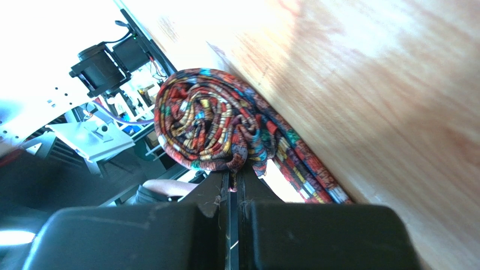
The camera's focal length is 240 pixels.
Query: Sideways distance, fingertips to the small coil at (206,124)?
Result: left by 15 mm
